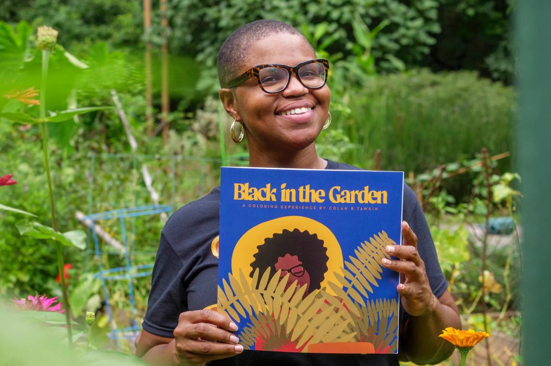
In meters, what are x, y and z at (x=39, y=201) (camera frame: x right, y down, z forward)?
(-1.27, 0.10, 3.54)

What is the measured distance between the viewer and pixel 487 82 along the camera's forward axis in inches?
271

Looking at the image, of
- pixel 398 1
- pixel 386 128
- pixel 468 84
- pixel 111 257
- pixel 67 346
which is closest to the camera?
pixel 67 346

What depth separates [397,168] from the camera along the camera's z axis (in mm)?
4709

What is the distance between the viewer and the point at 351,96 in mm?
5165

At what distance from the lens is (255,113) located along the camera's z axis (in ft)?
4.72

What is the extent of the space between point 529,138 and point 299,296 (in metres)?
0.84

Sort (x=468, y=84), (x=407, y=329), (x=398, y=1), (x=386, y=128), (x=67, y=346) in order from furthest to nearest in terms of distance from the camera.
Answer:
(x=398, y=1), (x=468, y=84), (x=386, y=128), (x=407, y=329), (x=67, y=346)

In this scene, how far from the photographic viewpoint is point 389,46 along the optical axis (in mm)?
7396

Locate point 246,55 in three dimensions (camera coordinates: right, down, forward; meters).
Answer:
(-0.06, -0.28, 1.46)

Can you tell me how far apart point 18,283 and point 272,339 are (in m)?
2.77

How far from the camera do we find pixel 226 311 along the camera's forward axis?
113 cm

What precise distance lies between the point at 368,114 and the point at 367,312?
383 cm

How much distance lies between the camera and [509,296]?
2.69m

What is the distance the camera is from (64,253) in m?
3.67

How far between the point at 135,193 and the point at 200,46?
425 cm

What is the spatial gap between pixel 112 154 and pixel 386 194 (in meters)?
3.15

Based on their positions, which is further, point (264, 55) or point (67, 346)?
point (264, 55)

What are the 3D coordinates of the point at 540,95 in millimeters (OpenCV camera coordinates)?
(107, -35, 266)

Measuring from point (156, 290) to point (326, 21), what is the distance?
21.1ft

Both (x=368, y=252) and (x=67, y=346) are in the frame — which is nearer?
(x=67, y=346)

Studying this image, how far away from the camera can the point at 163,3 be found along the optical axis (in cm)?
787

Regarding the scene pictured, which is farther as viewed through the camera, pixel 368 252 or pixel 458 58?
pixel 458 58
